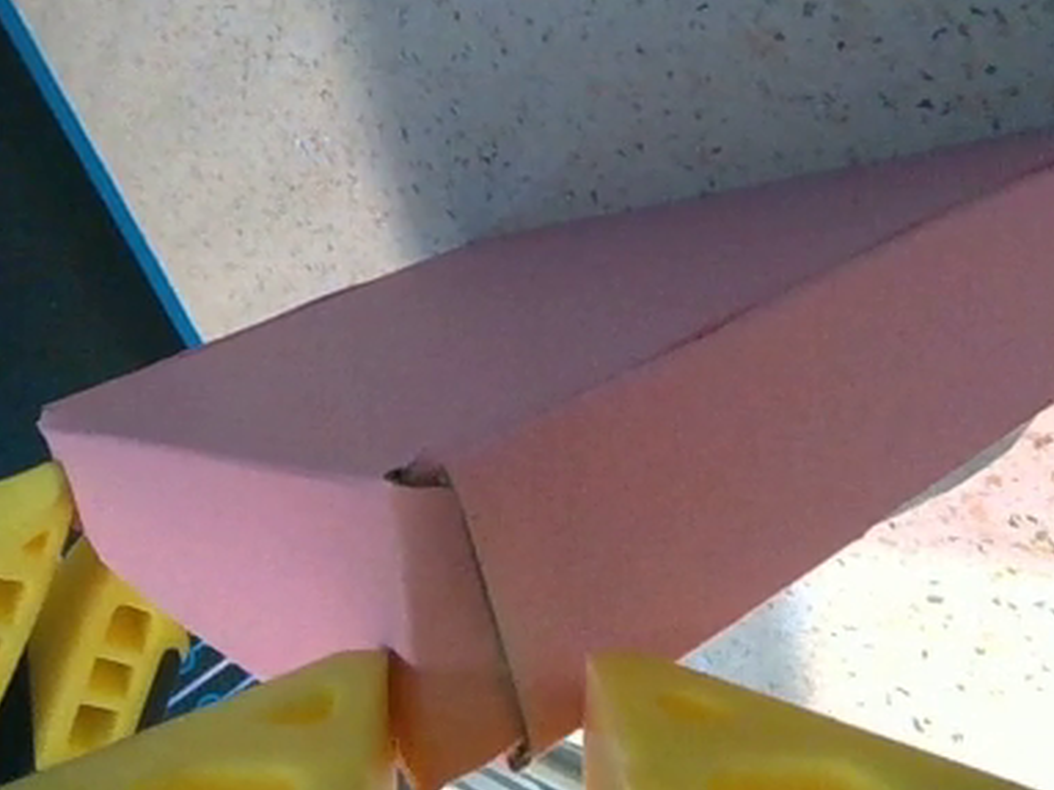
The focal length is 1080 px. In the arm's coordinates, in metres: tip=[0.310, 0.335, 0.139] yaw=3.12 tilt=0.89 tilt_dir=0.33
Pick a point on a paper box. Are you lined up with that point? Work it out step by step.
Paper box: pixel (527, 452)
Going straight down, the gripper lands at: (659, 571)
Offset right in the picture ≈ -0.009 m
Offset up in the picture ≈ 0.017 m
Picture right, in the arm's axes = (cos(yaw), sin(yaw)) = (cos(3.12), sin(3.12)) = (-1.000, 0.022)
Picture up, in the arm's axes = (-sin(yaw), cos(yaw)) = (-0.022, -1.000)
Move = offset right × picture right + offset up × picture up = -0.009 × (-1.000, 0.022) + 0.017 × (-0.022, -1.000) = (0.009, -0.017) m
New position = tip + move = (0.310, 0.335) + (0.009, -0.017) = (0.319, 0.318) m
Length of the move = √(0.009² + (-0.017)²) = 0.019 m
Lined up (within 0.02 m)? 0.019 < 0.02, so yes
